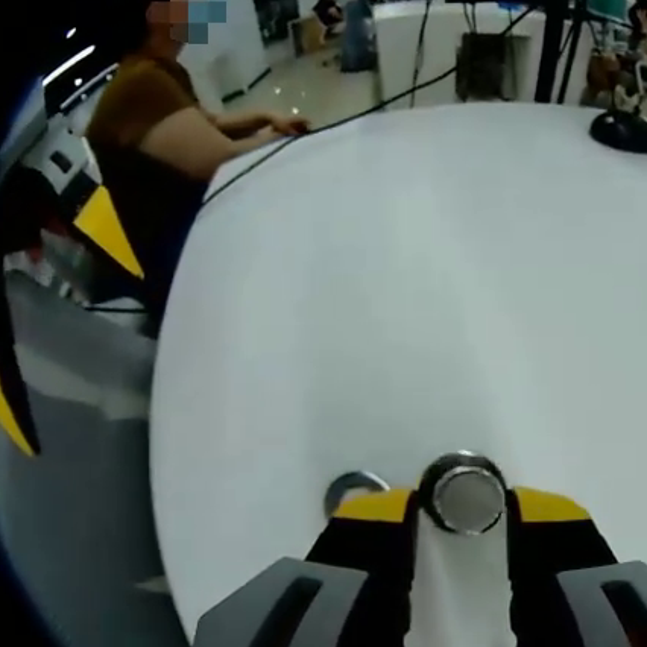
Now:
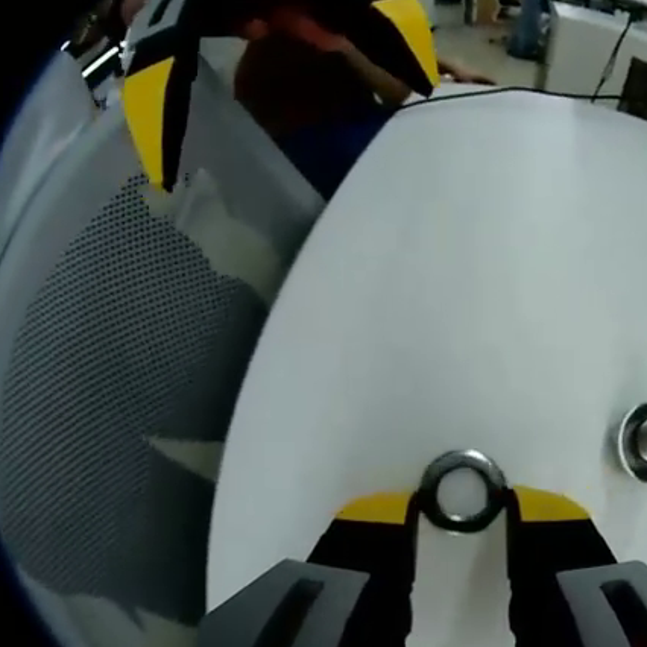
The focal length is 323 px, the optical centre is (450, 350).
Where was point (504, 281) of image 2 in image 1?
[291, 375]
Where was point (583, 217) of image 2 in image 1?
[359, 264]
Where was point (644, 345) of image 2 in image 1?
[442, 384]
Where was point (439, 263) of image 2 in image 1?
[239, 378]
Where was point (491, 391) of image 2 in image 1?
[304, 486]
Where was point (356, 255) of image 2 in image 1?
[184, 393]
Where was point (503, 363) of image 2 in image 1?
[306, 458]
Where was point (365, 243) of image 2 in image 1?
[187, 379]
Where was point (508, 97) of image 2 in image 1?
[293, 148]
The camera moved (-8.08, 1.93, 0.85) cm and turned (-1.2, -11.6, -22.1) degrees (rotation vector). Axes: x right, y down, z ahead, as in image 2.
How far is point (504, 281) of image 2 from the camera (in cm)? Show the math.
Match in image 1: (291, 375)
Lens distortion: too large to triangulate
Depth ≈ 16.6 cm
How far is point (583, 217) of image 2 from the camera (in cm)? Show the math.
Match in image 1: (359, 264)
Lens distortion: too large to triangulate
Depth ≈ 18.6 cm
